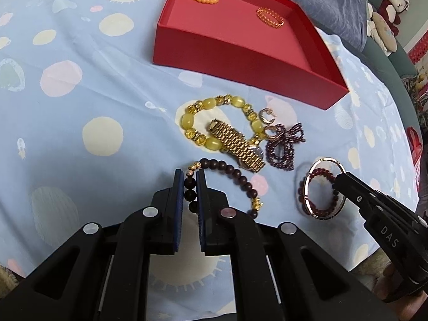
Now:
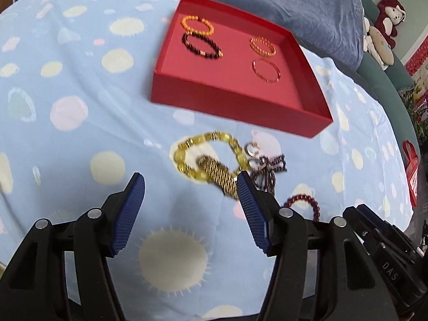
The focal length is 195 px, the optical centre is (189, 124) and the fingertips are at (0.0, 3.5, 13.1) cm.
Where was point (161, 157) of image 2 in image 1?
[165, 122]
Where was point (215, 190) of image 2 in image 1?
[230, 159]
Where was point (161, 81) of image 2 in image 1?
[166, 35]
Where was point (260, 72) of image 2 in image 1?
[269, 39]
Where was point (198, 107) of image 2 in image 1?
[205, 69]
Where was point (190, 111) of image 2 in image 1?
[198, 73]
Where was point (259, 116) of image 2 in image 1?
[272, 80]
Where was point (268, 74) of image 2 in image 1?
[277, 41]
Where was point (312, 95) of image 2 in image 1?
[325, 65]
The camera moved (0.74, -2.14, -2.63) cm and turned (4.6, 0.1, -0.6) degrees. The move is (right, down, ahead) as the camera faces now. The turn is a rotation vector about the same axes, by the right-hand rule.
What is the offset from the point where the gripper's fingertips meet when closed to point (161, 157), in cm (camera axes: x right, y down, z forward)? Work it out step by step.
Match in image 1: (165, 122)
Lens distortion: small
Corrected for the turn = (165, 122) rotated by (-4.6, -0.1, 0.6) degrees = (165, 137)
Disparity in y = 137 - 157 = -20 px
Pixels from centre = 137 - 124 = 13 px
Depth = (focal length * move down - pixels from centre * move ahead) / disparity = (195 * (-2.14) - 13 * (-2.63)) / (-20) = (-417.3 - (-34.19)) / (-20) = -383.11 / (-20) = 19.2 cm
Right of the camera = (x - centre x) * depth / focal length = (161 - 189) * 19.2 / 195 = -2.8 cm
Down from the camera = (y - centre y) * depth / focal length = (157 - 124) * 19.2 / 195 = 3.2 cm
Offset = (right, down, depth) - fingertips = (-2.8, 3.2, 19.2) - (0.0, 3.5, 13.1) = (-2.8, -0.3, 6.1) cm
Would closing now pinch that exact spot? no
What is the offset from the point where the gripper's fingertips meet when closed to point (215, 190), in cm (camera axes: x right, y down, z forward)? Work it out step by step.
Match in image 1: (230, 159)
Lens distortion: too large to triangulate
Depth: about 18.3 cm
Right of the camera: about 2.6 cm
Down from the camera: about 6.5 cm
Offset = (right, down, depth) - fingertips = (2.6, 6.5, 18.3) - (0.0, 3.5, 13.1) = (2.6, 3.0, 5.2) cm
Would closing now pinch that exact spot? no
